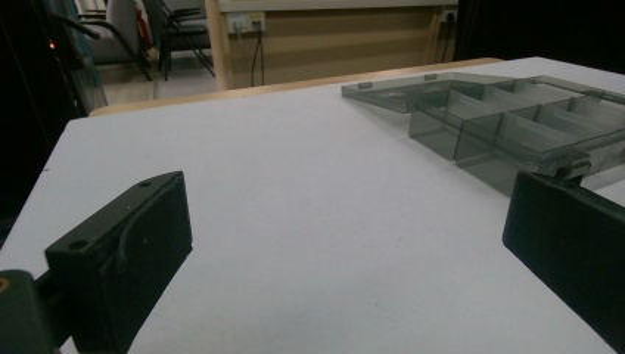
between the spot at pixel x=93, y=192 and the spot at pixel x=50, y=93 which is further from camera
spot at pixel x=50, y=93

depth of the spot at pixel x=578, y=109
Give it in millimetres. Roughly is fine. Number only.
306

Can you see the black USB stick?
No.

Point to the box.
x=516, y=126

